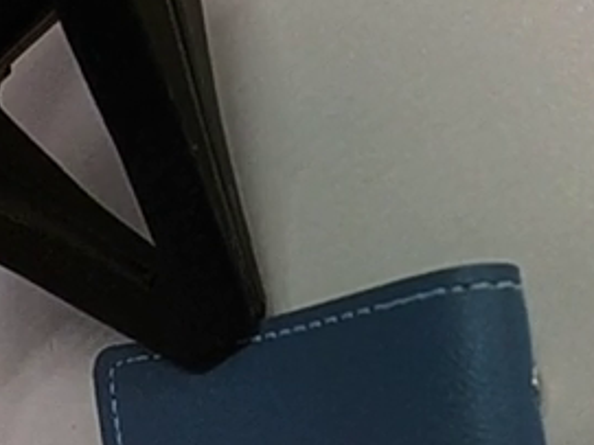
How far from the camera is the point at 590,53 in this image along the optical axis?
0.338 ft

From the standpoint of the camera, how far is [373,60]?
4.87 inches

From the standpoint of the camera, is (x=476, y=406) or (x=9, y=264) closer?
(x=476, y=406)

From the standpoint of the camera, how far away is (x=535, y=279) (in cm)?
10.2

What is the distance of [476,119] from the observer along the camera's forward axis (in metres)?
0.111

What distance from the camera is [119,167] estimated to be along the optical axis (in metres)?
0.153

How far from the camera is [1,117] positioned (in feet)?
0.415

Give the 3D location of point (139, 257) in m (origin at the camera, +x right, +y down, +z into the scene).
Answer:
(-0.024, 0.005, 0.114)

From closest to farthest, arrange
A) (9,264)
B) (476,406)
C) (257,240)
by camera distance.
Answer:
1. (476,406)
2. (9,264)
3. (257,240)

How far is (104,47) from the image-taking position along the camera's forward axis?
90 millimetres

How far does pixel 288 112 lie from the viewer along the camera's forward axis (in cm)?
13.1

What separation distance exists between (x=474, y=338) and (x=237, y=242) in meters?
0.038

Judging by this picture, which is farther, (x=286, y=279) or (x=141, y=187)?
(x=286, y=279)

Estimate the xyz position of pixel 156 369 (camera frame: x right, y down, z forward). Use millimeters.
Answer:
(-23, 24, 120)

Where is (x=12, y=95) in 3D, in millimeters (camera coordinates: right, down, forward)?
(-73, -32, 181)

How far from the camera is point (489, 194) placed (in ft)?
0.354

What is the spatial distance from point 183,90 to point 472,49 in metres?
0.047

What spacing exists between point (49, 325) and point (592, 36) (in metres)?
0.123

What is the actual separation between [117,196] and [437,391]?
8.6cm

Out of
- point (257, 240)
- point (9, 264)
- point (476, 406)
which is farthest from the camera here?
point (257, 240)

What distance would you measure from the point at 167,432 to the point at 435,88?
6.9cm

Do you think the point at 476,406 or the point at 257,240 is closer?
the point at 476,406

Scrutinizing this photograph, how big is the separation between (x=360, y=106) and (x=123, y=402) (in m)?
0.064
